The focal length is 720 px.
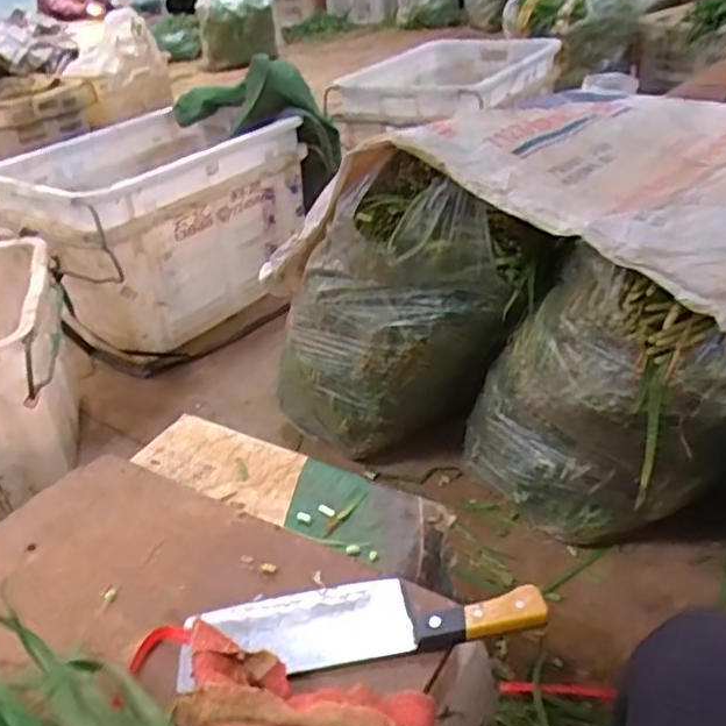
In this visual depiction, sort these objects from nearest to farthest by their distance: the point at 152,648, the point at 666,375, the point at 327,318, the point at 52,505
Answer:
the point at 152,648, the point at 52,505, the point at 666,375, the point at 327,318

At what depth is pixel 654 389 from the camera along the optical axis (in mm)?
810

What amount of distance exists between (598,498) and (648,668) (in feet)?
1.856

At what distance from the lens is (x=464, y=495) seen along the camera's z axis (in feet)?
3.821

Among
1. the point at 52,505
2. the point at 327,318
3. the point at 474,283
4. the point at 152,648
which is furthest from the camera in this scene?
the point at 327,318

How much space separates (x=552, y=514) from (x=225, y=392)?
2.308ft

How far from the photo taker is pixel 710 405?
79.1cm

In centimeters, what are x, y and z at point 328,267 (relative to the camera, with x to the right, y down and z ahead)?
(-5.2, -14.4, 107.3)

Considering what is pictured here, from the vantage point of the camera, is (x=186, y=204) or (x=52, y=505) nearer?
(x=52, y=505)

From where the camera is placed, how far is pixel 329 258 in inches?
41.98

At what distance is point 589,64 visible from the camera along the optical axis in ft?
8.198

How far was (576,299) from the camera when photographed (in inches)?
34.42

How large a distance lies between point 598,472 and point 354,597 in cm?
52.3

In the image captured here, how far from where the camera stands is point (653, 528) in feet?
3.494

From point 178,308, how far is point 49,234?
0.301 meters

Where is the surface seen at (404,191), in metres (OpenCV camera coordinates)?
(0.059, -0.245, 1.026)

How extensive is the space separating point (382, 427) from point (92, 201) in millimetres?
691

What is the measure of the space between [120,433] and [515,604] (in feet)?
3.540

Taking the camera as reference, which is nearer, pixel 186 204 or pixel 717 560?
pixel 717 560

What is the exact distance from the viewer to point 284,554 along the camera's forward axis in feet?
1.979

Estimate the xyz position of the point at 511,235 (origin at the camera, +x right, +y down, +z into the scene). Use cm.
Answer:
(19.7, -17.0, 95.8)

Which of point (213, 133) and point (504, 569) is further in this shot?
point (213, 133)

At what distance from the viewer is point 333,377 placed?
1148 millimetres
